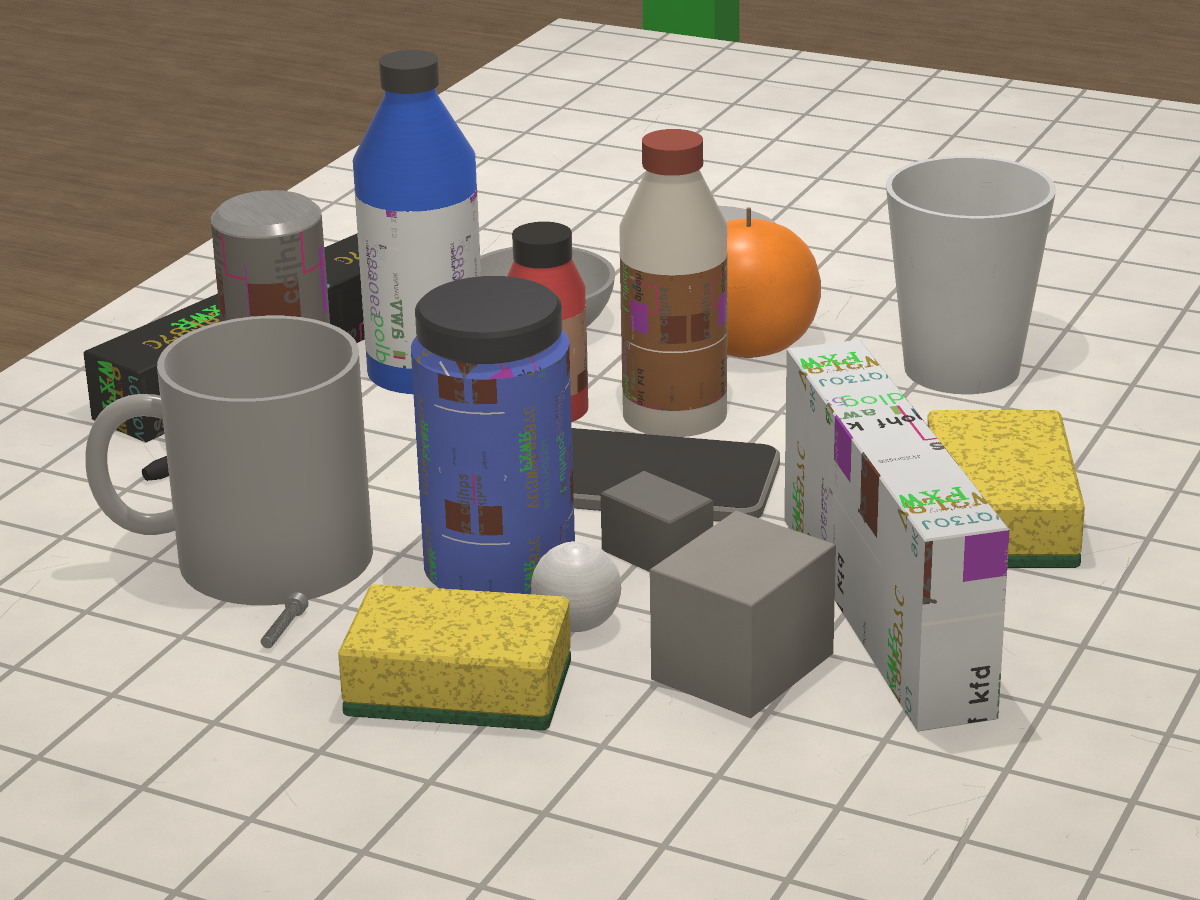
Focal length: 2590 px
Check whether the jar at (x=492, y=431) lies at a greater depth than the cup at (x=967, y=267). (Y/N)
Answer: N
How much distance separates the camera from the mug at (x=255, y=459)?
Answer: 113.6 centimetres
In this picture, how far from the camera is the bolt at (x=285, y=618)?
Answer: 114.7 centimetres
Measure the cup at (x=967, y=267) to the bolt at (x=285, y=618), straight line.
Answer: 39.7 centimetres
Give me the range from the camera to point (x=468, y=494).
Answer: 113.5 centimetres
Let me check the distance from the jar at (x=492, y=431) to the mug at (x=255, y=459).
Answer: 10.7 centimetres
